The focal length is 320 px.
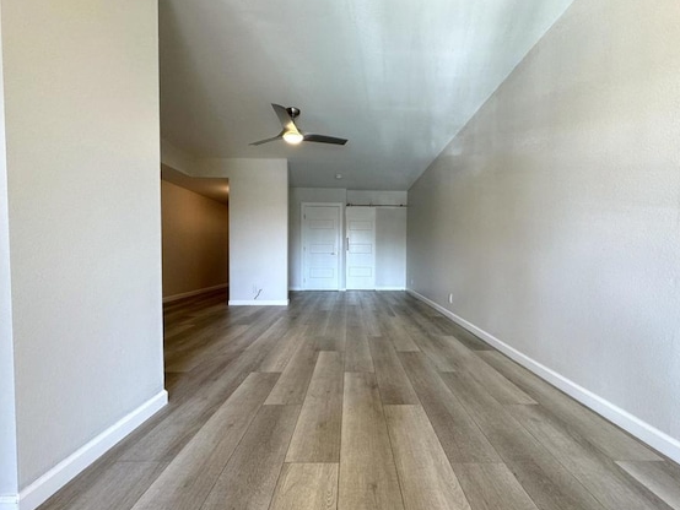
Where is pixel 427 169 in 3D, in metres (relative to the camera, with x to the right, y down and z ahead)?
(1.48, -1.41, 5.34)

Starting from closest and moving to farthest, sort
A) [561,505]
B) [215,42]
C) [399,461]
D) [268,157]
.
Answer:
[561,505] → [399,461] → [215,42] → [268,157]

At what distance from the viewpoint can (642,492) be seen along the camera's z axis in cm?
97

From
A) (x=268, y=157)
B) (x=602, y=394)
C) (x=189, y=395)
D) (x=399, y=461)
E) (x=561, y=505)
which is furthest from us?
(x=268, y=157)

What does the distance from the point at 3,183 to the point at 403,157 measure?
4.54 meters

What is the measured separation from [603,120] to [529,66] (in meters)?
0.96

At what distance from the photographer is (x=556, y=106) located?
6.23ft

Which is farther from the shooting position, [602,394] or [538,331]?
[538,331]

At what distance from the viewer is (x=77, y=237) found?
119 centimetres

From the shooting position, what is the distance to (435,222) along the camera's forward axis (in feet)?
15.5

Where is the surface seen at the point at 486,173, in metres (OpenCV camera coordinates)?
(1.34, -0.73, 2.88)

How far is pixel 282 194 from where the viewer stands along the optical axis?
16.6ft

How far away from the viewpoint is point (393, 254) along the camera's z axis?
7.36 m

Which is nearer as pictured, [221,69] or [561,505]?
[561,505]

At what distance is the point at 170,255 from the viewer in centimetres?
549

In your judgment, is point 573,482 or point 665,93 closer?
point 573,482

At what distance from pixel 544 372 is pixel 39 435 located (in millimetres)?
2378

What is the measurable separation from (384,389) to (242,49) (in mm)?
2594

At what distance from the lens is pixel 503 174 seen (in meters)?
2.52

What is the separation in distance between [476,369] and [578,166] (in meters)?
1.38

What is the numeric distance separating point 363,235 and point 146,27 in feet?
19.6

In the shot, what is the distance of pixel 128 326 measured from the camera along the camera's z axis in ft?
4.72

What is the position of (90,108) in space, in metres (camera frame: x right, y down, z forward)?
(-0.92, -0.54, 1.26)
